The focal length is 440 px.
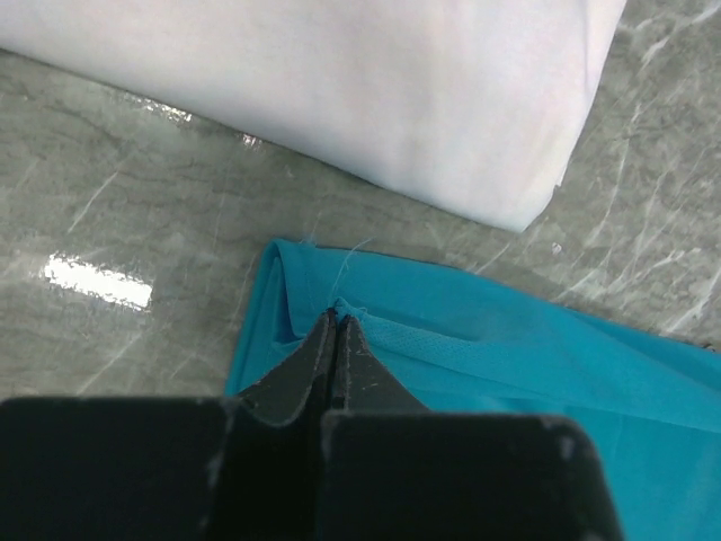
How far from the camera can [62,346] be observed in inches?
7.34

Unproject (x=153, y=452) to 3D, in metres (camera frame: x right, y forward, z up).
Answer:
(-0.015, 0.031, -0.013)

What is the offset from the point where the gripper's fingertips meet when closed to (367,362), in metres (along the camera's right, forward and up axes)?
(0.008, -0.049, -0.003)

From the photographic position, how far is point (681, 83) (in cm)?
25.4

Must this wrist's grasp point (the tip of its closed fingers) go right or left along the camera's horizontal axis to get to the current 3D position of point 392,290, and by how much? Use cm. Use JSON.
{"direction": "right", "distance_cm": 2.2}

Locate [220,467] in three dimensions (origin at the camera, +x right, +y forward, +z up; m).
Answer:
(-0.011, 0.034, -0.015)

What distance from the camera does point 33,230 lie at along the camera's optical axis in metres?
0.172

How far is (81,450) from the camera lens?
0.031m

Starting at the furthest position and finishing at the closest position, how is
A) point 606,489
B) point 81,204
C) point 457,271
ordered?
point 457,271
point 81,204
point 606,489

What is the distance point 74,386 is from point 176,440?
7.85 inches

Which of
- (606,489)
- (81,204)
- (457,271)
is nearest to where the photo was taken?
(606,489)

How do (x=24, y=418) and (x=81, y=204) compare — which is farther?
(x=81, y=204)

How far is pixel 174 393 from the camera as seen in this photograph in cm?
20.8

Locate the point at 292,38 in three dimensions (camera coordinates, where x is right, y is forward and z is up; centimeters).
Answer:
(-2.5, 16.3, 8.7)

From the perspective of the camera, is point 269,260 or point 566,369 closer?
point 269,260

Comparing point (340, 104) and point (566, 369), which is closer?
point (340, 104)

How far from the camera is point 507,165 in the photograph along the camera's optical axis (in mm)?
209

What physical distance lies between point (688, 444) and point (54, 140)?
451 millimetres

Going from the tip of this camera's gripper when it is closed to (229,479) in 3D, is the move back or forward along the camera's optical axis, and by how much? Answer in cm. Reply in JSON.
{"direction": "back", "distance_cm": 11.3}

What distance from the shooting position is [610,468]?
1.056 feet

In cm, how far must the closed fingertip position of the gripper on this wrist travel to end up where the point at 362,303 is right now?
4.7

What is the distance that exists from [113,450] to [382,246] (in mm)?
194

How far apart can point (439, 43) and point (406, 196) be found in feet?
0.226

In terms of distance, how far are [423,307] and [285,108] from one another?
0.106 metres

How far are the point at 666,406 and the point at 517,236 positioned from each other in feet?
0.472

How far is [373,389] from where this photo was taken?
0.278 feet

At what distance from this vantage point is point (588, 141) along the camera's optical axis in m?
0.244
